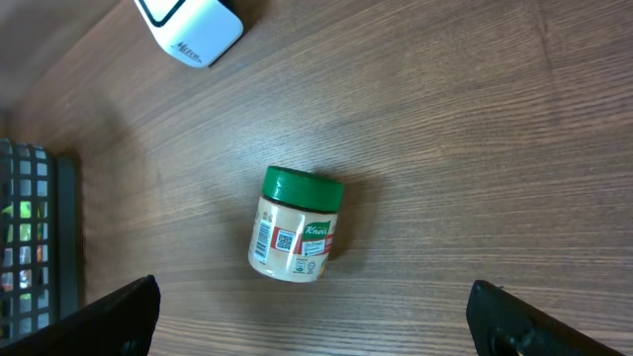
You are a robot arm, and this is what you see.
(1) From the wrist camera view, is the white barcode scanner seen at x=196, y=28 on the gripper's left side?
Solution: yes
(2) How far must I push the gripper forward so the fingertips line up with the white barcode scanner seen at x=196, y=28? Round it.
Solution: 0.31 m ahead.
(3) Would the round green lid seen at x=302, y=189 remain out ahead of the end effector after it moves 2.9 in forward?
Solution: yes
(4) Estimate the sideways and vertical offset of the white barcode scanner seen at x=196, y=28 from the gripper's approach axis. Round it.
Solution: It's 0.13 m to the left and 0.07 m up.
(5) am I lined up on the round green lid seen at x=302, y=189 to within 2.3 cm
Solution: no
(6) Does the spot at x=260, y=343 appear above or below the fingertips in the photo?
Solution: In the photo, the spot at x=260, y=343 is below the fingertips.
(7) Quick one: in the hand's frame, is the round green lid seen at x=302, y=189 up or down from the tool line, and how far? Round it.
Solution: The up/down move of the end effector in its own frame that lines it up with the round green lid seen at x=302, y=189 is 0.04 m down.
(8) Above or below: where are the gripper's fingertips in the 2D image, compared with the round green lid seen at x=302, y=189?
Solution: In the 2D image, the gripper's fingertips are below the round green lid seen at x=302, y=189.
